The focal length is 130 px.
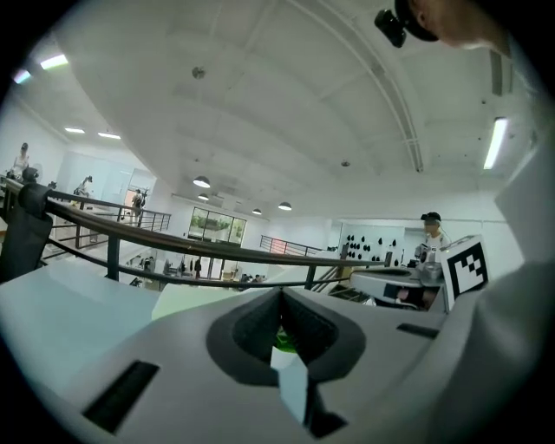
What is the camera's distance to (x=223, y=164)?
4.586 metres

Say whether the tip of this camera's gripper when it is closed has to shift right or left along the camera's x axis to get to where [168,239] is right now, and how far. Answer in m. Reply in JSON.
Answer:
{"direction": "left", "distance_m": 0.556}

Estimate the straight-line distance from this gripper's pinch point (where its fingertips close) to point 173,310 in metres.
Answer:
0.478

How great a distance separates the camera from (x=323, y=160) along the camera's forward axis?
356.3 cm

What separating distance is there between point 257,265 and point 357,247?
5.087 metres

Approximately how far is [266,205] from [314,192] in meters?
3.212

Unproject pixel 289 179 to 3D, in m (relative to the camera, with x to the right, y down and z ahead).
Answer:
(0.457, -1.755, 5.056)

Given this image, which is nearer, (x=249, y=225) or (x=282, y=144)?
(x=282, y=144)

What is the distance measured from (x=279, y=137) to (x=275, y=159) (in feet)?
3.048

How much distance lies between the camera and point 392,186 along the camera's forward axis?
108.85 inches

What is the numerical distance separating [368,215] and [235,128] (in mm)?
4366

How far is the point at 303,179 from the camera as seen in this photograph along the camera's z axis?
4840 millimetres

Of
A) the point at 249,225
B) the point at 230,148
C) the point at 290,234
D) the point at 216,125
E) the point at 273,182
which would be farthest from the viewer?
the point at 249,225

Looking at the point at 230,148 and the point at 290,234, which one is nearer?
the point at 230,148

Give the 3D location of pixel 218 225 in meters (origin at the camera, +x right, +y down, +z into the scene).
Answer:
(-3.233, 0.119, 6.827)

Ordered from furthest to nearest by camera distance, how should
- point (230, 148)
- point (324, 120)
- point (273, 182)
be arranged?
1. point (273, 182)
2. point (230, 148)
3. point (324, 120)

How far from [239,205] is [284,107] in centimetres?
559.4

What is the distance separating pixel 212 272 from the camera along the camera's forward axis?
6954mm

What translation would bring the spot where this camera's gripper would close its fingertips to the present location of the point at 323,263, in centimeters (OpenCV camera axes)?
(41.1, 30.6, 101.4)

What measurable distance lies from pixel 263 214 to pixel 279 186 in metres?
2.415

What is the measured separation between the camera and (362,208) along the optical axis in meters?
3.405

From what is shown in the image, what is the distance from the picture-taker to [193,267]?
6.454 m

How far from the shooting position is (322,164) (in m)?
3.736

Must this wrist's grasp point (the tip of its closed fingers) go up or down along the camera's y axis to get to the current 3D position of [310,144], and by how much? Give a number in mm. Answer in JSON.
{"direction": "up", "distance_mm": 2156}

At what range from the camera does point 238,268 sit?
738.1cm

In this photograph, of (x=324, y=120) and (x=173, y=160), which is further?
(x=173, y=160)

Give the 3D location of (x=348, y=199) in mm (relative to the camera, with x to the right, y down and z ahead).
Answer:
(2255, -766, 3857)
